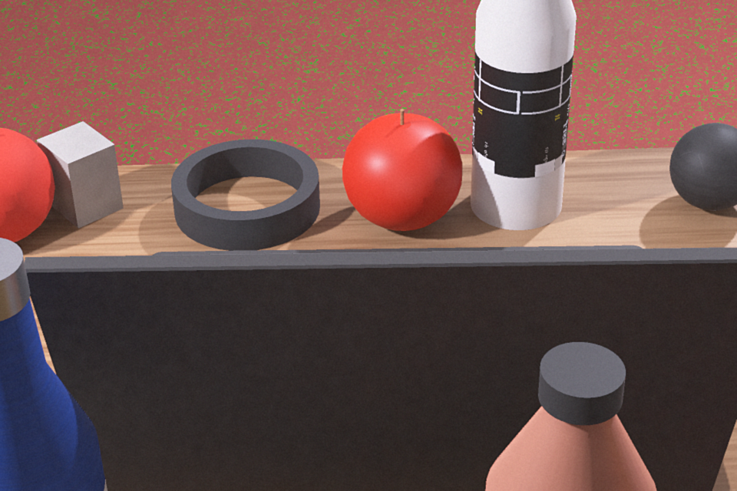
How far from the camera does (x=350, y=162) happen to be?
2.946 feet

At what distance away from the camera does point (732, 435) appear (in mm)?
767

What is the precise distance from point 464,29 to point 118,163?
2.420ft

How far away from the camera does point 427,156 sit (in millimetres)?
883

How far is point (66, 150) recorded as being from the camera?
91.7cm

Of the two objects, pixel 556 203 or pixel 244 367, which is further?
pixel 556 203

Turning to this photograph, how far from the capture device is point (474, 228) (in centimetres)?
92.6

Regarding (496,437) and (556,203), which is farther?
(556,203)

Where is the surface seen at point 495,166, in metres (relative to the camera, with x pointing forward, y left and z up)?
(0.901, -0.080, 0.050)

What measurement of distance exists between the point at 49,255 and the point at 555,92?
0.333 metres

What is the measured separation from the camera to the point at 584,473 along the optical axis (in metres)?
0.512

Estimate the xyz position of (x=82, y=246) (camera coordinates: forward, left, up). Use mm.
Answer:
(917, 183, -1)

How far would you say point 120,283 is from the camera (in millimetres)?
583

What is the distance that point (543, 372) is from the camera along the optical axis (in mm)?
506

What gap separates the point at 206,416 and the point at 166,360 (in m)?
0.048

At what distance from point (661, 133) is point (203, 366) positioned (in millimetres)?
1854
